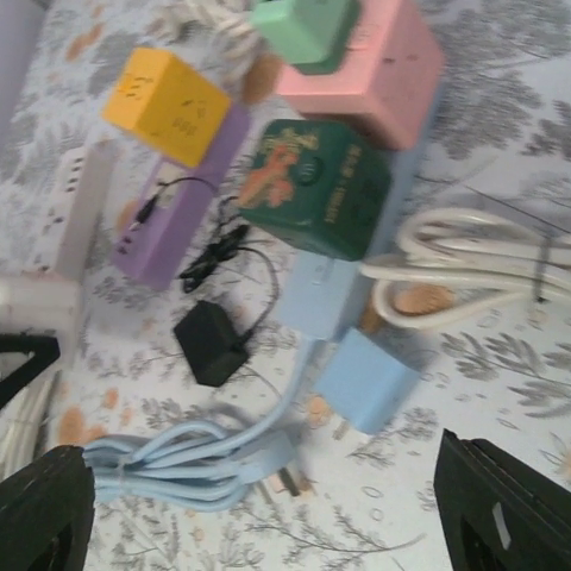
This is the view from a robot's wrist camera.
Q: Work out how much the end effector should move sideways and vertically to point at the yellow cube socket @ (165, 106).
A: Left 3.0 inches, up 1.4 inches.
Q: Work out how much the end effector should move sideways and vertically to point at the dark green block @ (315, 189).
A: Right 0.7 inches, up 0.4 inches.
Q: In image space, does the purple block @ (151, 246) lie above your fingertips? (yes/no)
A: Yes.
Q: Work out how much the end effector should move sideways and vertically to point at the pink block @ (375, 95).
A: Right 1.8 inches, up 2.0 inches.
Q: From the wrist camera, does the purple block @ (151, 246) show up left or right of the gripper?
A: Left.
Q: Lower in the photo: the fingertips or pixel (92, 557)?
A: Pixel (92, 557).
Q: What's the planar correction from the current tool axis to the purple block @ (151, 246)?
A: Left 3.8 inches, down 2.7 inches.
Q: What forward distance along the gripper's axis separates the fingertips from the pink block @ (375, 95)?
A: ~7.5 inches.
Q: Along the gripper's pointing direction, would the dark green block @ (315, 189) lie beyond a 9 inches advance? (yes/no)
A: No.
